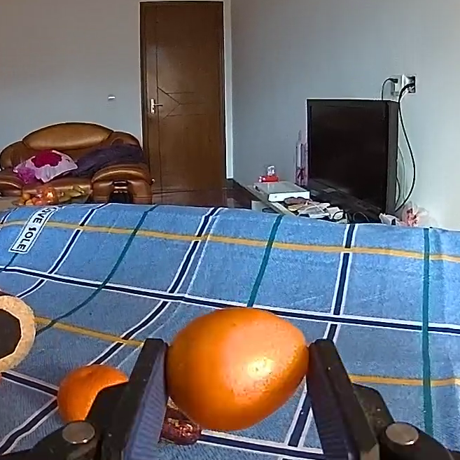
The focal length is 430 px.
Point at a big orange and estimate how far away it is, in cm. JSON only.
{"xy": [236, 366], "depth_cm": 10.1}
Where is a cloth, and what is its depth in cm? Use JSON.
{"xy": [441, 318], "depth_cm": 33.4}
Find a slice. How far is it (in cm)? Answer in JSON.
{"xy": [25, 332], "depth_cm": 15.6}
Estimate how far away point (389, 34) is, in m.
1.625
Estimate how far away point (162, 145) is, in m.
4.360
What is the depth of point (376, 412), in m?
0.079
